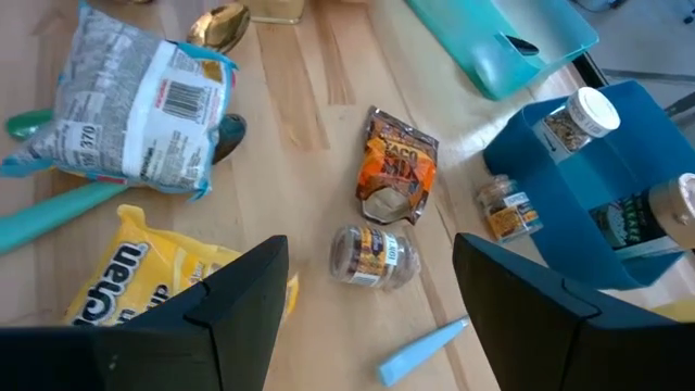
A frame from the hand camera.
Query: Right or left: which way to slide the gripper toward the yellow ramen packet at pixel column 155, row 261?
Result: left
Query: Am I, at my fingertips, closer than 28 centimetres to the small jar at pixel column 375, row 259?
Result: yes
